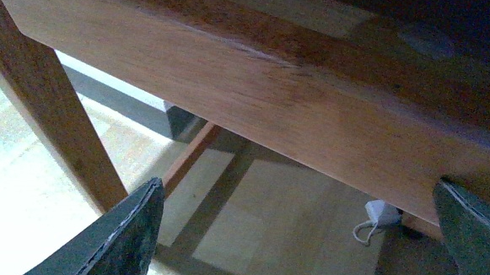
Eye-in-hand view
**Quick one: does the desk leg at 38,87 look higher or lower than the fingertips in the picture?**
Higher.

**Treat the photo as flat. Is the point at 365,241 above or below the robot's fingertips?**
Below.

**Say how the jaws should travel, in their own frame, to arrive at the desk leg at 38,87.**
Left: 212 mm, down: 56 mm, forward: 189 mm.

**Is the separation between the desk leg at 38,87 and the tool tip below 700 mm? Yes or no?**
Yes.

